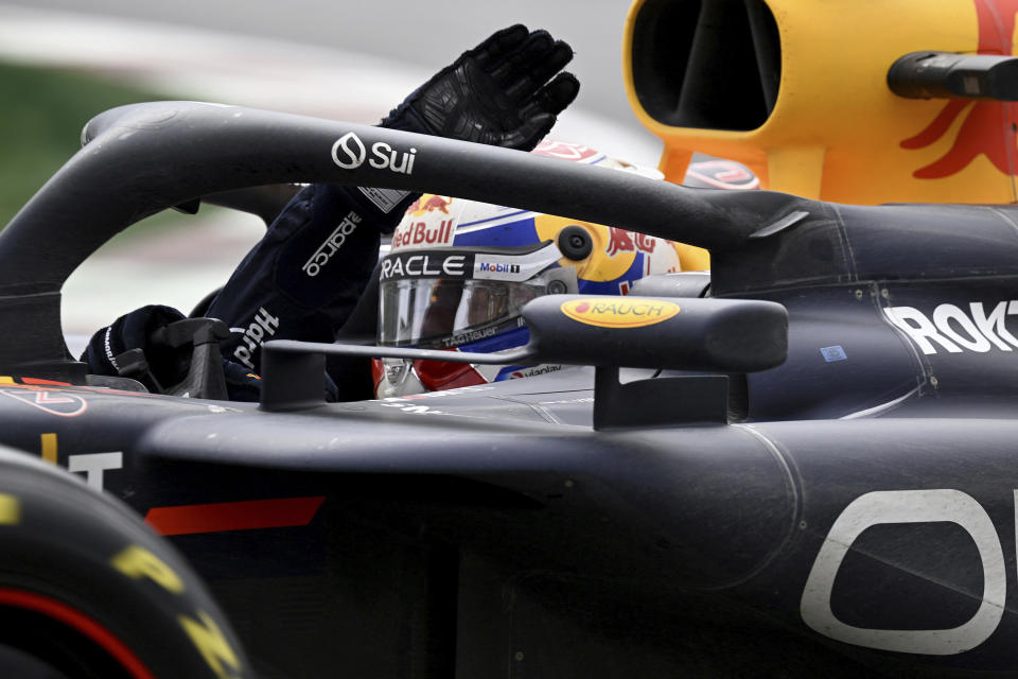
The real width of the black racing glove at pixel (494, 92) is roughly 0.11 m.
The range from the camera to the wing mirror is 1.39 m.
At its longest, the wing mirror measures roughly 0.39 m.
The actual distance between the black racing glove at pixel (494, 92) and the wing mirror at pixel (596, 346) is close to 0.53 m.
